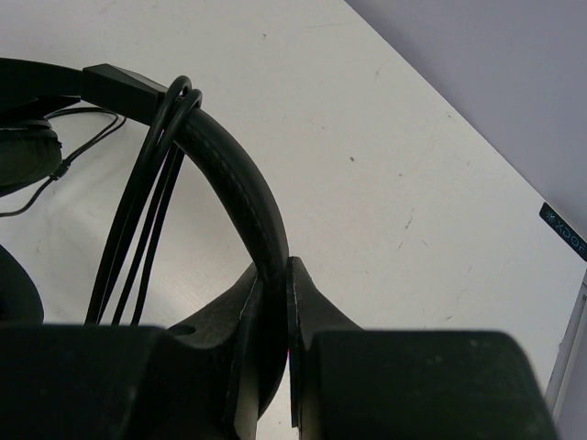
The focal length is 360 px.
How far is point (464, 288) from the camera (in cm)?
46.7
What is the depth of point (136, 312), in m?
0.333
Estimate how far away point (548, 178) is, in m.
0.554
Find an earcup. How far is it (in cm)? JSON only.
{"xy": [29, 151], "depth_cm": 12.2}
